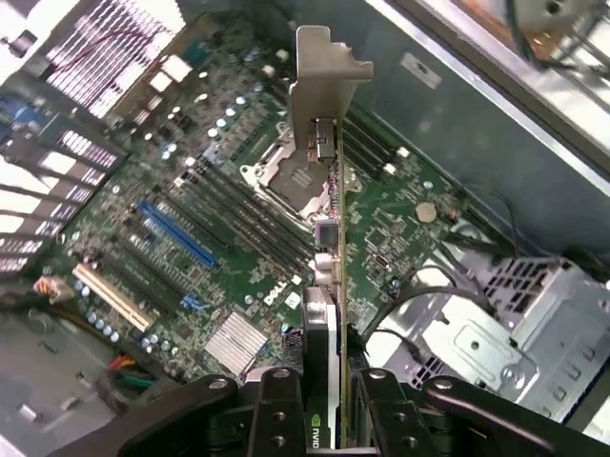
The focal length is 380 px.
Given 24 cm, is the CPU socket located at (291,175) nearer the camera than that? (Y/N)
N
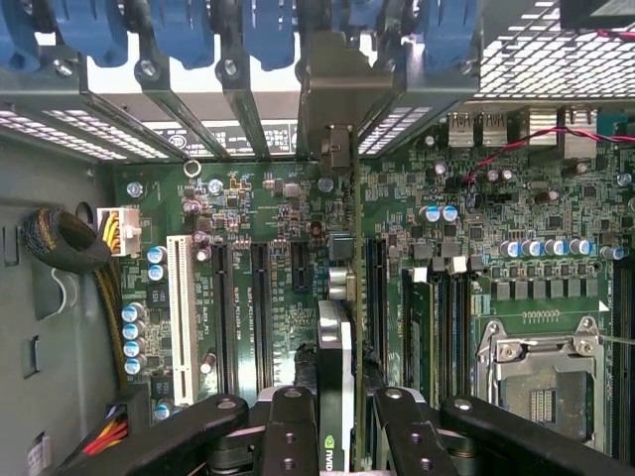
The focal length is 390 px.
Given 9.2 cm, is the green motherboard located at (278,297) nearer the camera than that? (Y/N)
N
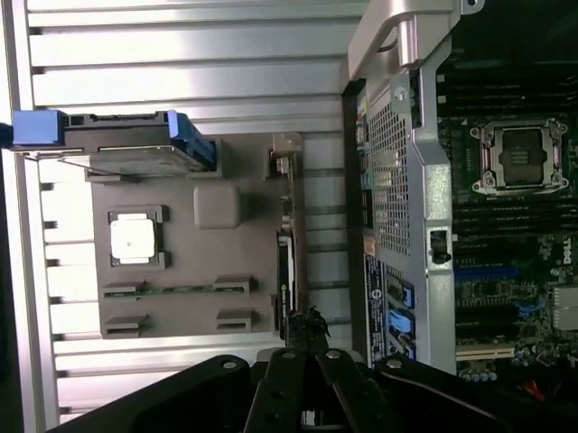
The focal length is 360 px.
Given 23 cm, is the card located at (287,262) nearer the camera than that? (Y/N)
N
